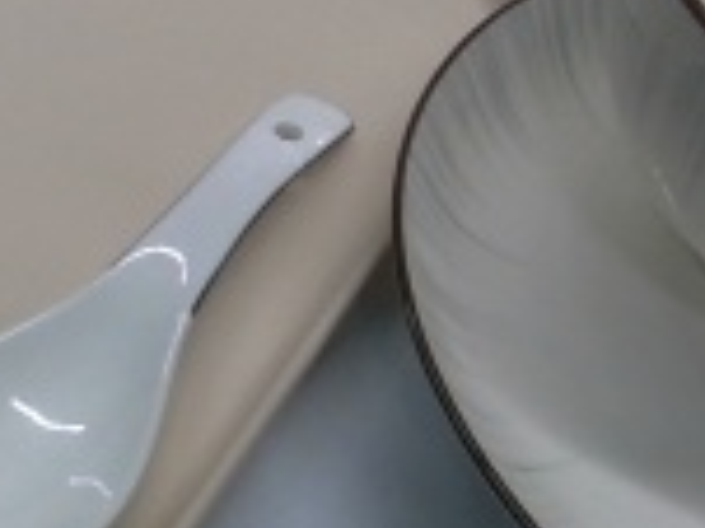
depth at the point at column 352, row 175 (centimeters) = 22.3
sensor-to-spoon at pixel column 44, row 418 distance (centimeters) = 16.9
